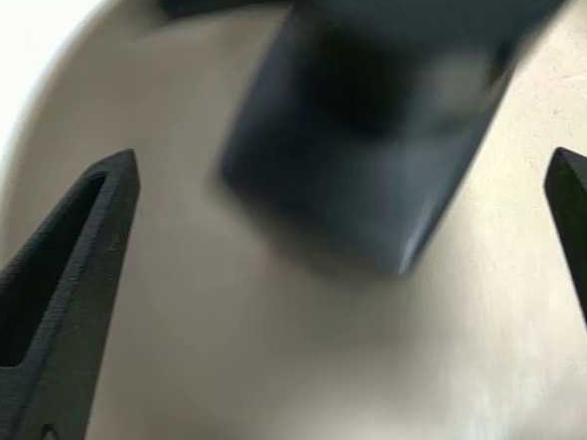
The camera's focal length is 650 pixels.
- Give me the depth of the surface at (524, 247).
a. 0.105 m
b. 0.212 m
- b.
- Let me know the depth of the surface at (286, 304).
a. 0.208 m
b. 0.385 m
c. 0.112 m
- a.
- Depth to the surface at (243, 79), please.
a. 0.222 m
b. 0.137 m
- a.
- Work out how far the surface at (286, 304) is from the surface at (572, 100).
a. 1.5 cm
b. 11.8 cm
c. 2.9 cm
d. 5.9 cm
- b.
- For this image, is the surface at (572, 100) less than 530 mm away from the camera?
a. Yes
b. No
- a.
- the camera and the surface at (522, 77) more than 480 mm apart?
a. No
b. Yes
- a.
